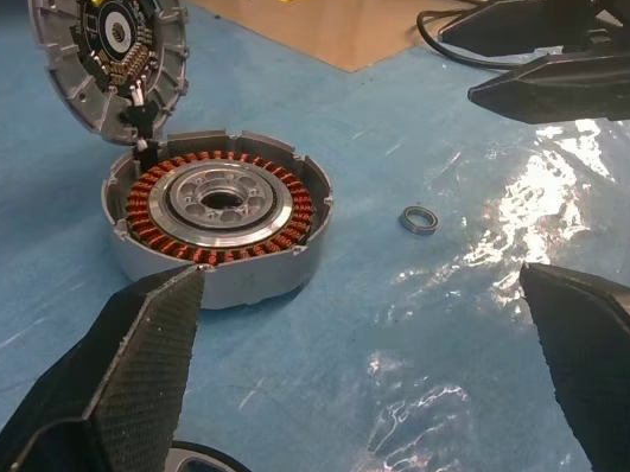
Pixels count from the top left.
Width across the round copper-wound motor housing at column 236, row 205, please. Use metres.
0.086 metres
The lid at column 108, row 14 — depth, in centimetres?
18.7 centimetres
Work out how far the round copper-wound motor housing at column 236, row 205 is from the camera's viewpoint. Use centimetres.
20.4 centimetres
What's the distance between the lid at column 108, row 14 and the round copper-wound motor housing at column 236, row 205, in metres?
0.093 metres
